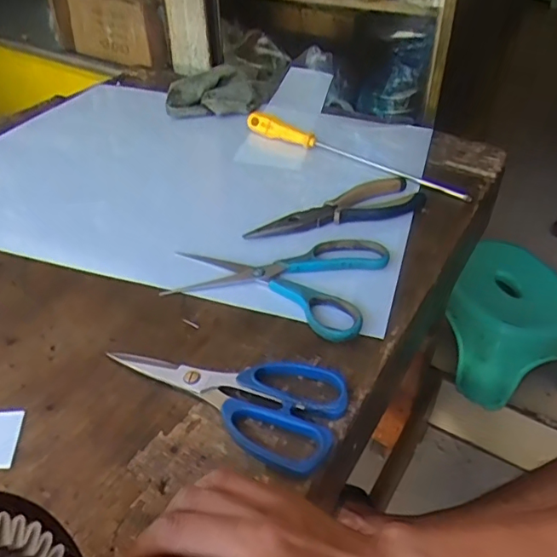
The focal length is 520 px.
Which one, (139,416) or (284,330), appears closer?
(139,416)

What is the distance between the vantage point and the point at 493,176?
0.620 metres

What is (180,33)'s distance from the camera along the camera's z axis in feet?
3.205

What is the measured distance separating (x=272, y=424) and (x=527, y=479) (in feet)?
1.237

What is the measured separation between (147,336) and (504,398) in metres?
0.755

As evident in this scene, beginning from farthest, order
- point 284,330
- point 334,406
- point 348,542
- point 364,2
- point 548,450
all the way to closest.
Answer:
point 548,450
point 364,2
point 284,330
point 334,406
point 348,542

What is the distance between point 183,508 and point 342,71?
0.953 meters

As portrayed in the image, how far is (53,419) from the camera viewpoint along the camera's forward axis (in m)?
0.361

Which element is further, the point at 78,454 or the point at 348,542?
the point at 78,454

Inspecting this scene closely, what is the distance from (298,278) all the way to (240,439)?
0.174 metres

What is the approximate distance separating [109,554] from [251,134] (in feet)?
1.797

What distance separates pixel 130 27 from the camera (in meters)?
1.294

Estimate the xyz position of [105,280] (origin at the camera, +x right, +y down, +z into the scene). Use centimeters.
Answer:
(-15.8, 0.2, 47.4)

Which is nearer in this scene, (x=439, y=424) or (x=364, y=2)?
(x=364, y=2)

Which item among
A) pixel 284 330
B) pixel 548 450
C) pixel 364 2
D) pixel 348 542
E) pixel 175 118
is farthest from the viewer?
pixel 548 450

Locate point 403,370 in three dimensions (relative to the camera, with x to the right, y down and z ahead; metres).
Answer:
(0.212, 0.157, 0.888)

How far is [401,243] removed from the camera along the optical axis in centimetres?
51.2

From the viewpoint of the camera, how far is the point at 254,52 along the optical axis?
1145 mm

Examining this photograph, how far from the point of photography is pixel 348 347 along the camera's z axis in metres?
0.411

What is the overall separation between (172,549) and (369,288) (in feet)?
0.909

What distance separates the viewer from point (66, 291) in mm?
463

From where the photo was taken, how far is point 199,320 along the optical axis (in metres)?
0.434

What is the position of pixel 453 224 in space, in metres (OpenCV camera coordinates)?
(0.185, -0.057, 0.550)
